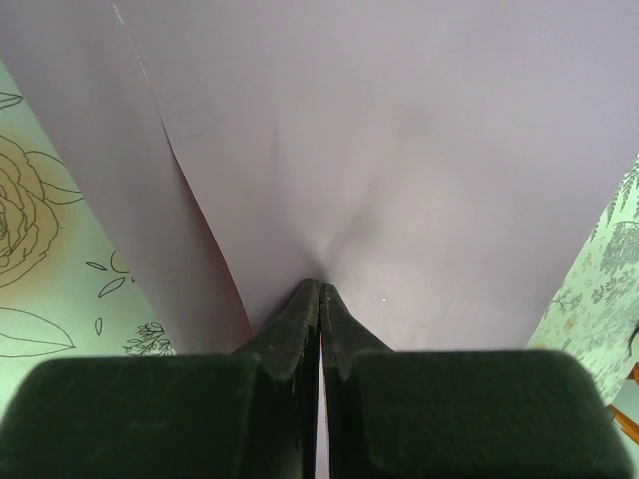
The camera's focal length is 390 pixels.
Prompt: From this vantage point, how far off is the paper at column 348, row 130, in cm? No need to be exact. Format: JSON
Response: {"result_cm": 13}

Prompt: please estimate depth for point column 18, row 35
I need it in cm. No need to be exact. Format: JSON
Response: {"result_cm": 8}

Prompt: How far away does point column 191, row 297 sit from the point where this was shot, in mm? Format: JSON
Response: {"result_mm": 124}

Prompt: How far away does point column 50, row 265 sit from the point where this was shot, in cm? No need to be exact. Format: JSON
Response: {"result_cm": 10}

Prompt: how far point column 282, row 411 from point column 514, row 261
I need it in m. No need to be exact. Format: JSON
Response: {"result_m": 0.21}

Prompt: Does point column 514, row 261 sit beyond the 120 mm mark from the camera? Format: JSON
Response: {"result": true}

